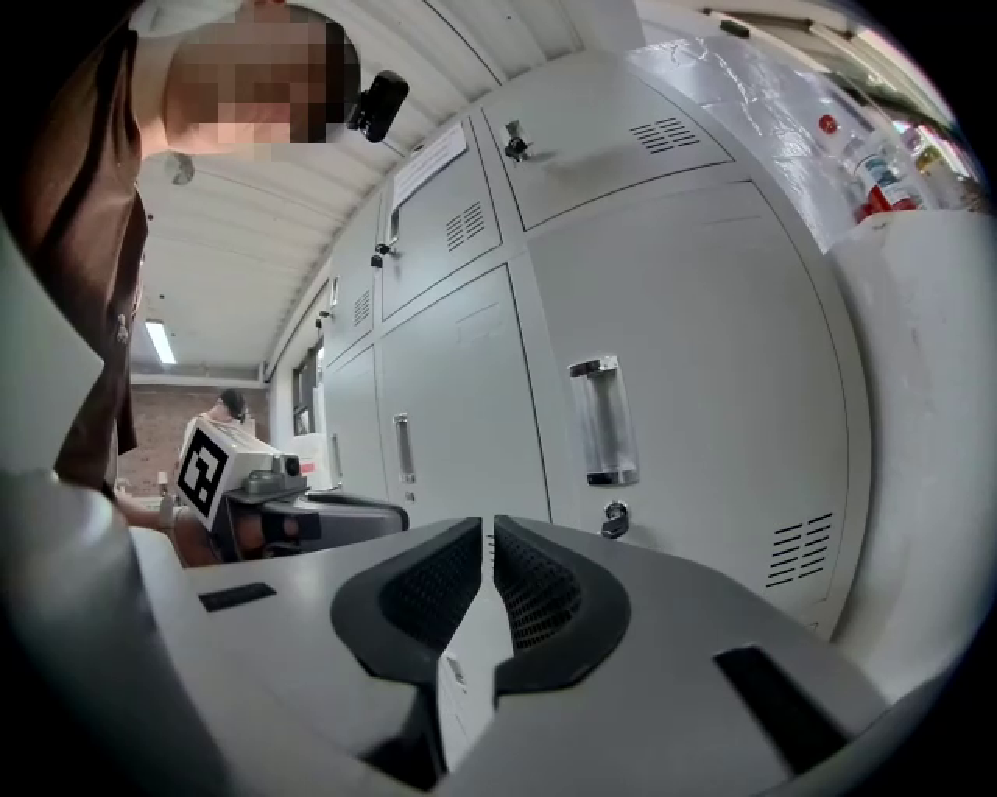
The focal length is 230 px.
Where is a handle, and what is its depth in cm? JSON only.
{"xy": [605, 421], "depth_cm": 18.6}
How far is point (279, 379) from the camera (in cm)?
234.9
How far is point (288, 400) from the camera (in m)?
2.420
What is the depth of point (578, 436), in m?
0.199
